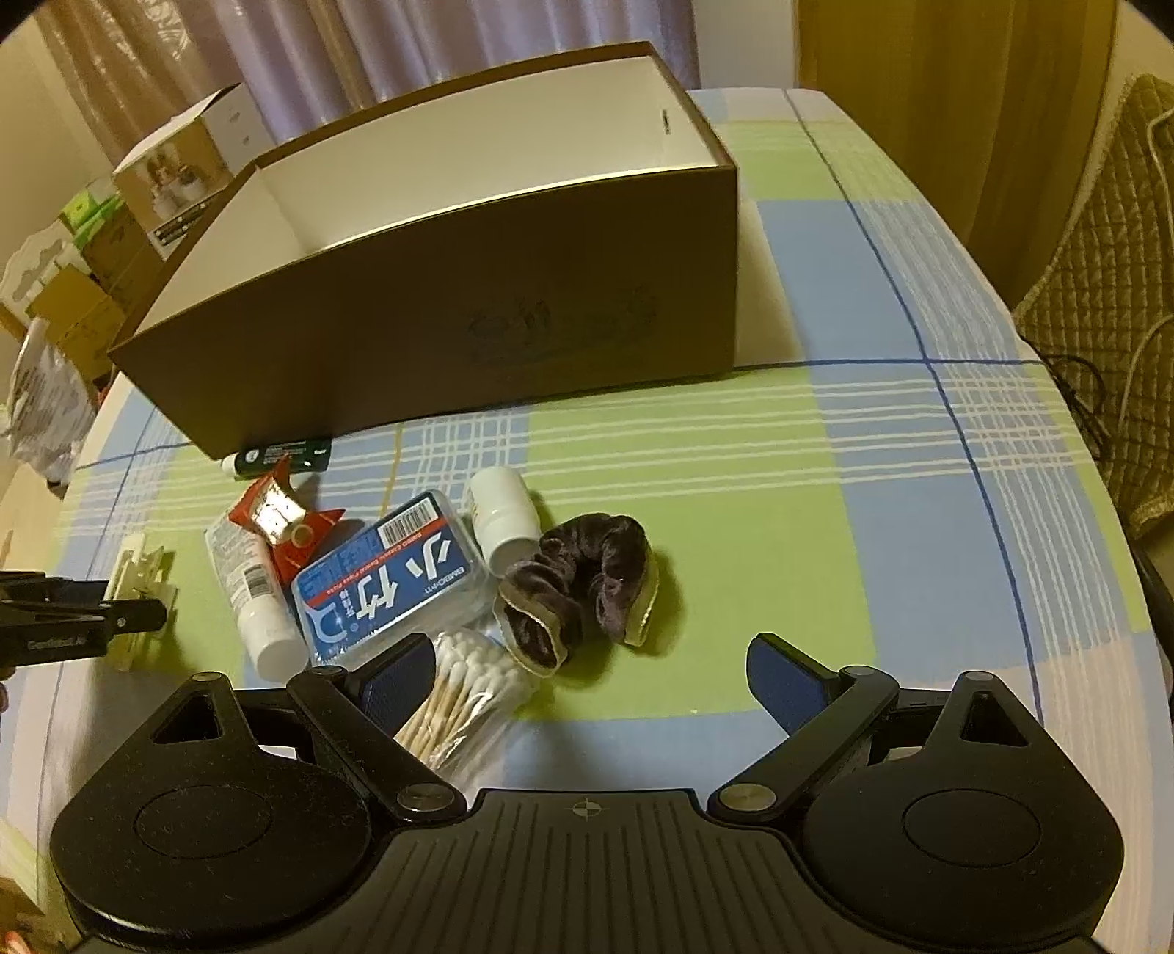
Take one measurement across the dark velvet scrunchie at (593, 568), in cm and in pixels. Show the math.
Actual size ≈ 5.6 cm
Edges: (506, 614), (655, 565)
Size in the image = sqrt((655 - 506)^2 + (614 - 565)^2) = 157 px
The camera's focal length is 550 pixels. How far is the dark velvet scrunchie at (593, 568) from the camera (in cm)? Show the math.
Depth = focal length * actual size / size in the image = 550 * 5.6 / 157 = 19.6 cm
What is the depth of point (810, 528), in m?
0.22
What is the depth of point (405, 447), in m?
0.29
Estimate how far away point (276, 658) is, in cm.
21.0
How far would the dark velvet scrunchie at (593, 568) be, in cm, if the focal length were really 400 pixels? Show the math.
Depth = focal length * actual size / size in the image = 400 * 5.6 / 157 = 14.3 cm
